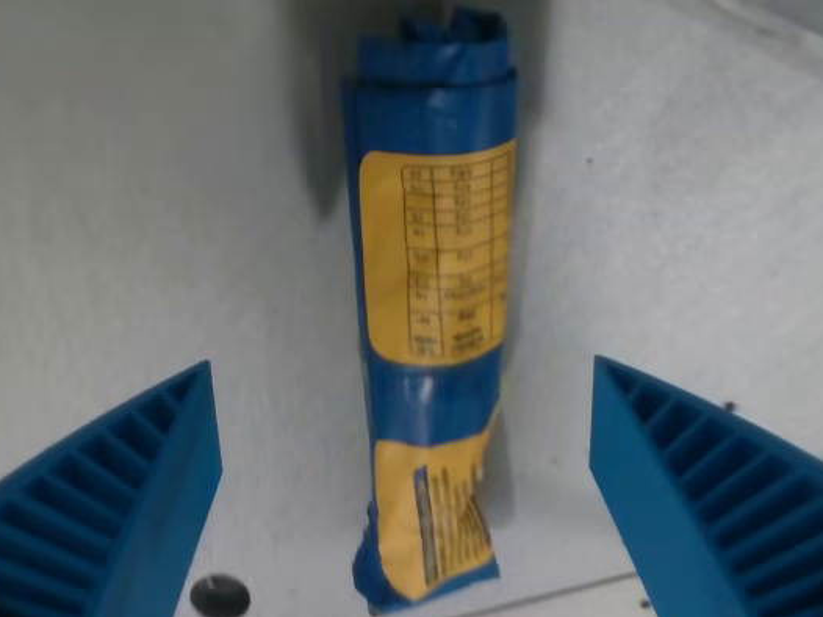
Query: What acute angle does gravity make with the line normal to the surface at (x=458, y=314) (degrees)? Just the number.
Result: 13
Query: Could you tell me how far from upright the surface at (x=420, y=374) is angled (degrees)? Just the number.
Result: 80
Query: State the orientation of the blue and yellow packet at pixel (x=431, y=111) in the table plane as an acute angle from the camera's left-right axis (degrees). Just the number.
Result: 89
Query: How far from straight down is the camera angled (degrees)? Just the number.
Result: 24
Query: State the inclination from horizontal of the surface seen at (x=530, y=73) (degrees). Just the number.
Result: 0
